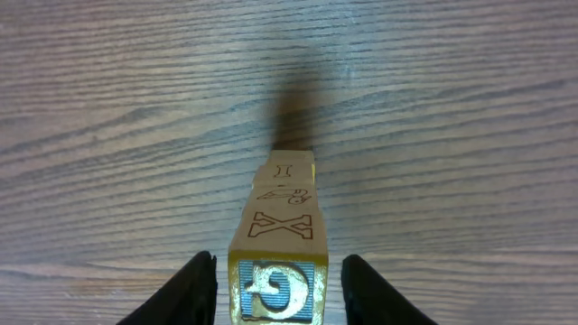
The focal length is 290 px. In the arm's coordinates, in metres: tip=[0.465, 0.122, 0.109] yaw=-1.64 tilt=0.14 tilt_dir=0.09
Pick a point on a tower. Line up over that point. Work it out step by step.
Tower: at (282, 217)
Where the gripper would land: (285, 268)
Offset right in the image ≈ -0.002 m
Offset up in the image ≈ 0.011 m
Image right, in the arm's axes = (cos(yaw), sin(yaw)) = (cos(-1.64), sin(-1.64)) = (-0.069, -0.998)
Image up, in the arm's axes = (-sin(yaw), cos(yaw)) = (0.998, -0.069)
Move = offset right · image right + offset up · image up = -0.002 · (-0.069, -0.998) + 0.011 · (0.998, -0.069) = (0.011, 0.001) m
Target = tip + move = (0.465, 0.122) + (0.011, 0.001) = (0.476, 0.123) m
Length of the move = √(0.011² + 0.001²) = 0.011 m
Lined up already (within 0.02 m)? 0.011 < 0.02, so yes
